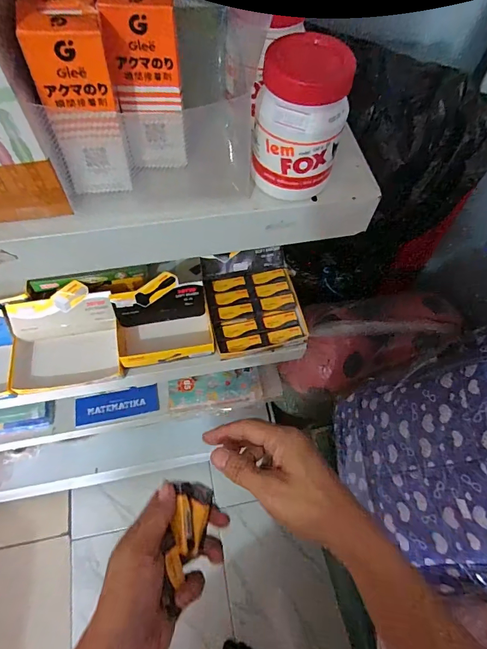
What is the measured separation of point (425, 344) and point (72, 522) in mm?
1018

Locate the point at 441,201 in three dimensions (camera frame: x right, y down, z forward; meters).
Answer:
(0.318, -0.198, 0.615)

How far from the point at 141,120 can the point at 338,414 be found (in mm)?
569

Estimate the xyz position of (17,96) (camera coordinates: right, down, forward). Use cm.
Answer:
(-11.5, -11.6, 19.4)

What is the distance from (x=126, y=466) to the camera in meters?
0.980

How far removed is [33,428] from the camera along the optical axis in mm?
725

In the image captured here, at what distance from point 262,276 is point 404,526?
397 millimetres

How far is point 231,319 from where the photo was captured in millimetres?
546

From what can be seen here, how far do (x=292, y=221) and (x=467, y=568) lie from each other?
454 millimetres

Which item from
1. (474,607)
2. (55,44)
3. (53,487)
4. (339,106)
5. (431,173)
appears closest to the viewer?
(55,44)

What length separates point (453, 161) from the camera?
58.0 centimetres

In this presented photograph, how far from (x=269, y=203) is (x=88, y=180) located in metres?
0.127

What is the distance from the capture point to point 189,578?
1.143 ft

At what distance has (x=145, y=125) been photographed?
0.257 metres

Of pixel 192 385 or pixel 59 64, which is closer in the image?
pixel 59 64

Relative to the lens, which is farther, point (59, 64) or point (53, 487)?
point (53, 487)

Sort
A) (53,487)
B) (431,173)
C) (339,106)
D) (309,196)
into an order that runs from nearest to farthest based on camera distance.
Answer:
(339,106) → (309,196) → (431,173) → (53,487)

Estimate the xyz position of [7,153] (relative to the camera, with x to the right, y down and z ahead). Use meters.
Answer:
(-0.135, -0.098, 0.219)

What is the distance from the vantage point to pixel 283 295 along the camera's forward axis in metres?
0.565

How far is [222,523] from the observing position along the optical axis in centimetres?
36.1

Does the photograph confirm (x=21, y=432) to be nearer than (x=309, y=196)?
No

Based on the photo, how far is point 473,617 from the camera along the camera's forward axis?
18.42 inches

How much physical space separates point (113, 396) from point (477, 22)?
0.891m
